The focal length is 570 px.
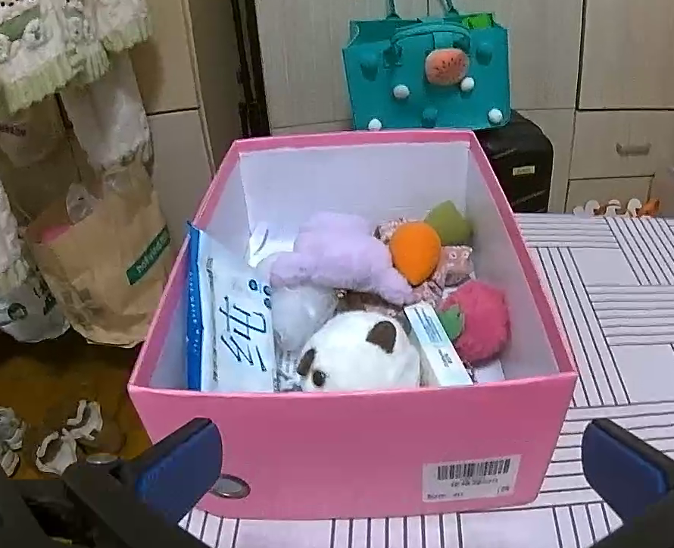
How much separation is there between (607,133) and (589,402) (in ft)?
3.58

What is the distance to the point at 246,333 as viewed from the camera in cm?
34.3

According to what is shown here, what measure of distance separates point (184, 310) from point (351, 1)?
0.92m

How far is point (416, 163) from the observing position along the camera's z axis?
18.42 inches

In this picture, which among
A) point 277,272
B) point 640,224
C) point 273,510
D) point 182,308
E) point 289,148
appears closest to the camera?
point 273,510

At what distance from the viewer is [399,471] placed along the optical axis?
10.35 inches

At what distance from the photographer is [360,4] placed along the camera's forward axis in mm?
1048

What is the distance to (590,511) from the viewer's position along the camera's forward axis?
0.914ft

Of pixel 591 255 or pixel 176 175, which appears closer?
pixel 591 255

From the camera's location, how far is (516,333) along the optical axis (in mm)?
330

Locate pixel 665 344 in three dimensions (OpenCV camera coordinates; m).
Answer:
(0.252, 0.054, 0.382)

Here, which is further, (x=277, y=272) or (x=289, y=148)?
(x=289, y=148)

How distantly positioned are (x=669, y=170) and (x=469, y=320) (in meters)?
1.18

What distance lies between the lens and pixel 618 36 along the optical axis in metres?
1.08

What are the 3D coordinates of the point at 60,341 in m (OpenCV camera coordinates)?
(-0.781, 0.182, 1.449)

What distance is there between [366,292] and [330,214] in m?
0.08

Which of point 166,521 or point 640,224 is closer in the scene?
point 166,521

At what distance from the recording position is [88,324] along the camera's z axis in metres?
1.14

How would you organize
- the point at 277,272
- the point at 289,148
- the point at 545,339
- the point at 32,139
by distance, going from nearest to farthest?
the point at 545,339, the point at 277,272, the point at 289,148, the point at 32,139

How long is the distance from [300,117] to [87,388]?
0.83m

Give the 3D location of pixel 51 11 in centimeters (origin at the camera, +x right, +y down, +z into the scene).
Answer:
(-50.4, -45.2, 81.4)

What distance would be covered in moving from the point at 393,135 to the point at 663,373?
0.28 m

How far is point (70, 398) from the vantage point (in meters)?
1.28
